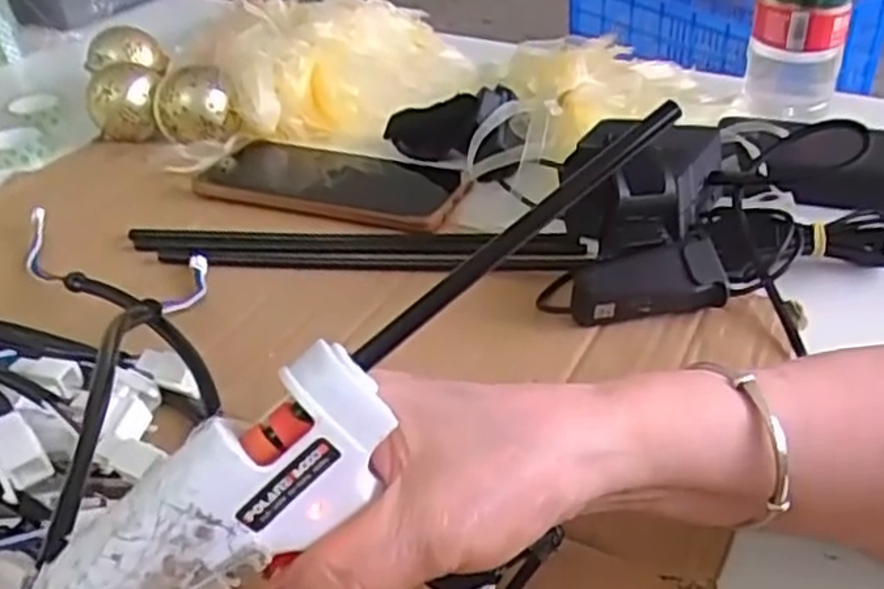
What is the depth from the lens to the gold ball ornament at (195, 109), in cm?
59.6
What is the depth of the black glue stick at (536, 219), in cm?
23.4
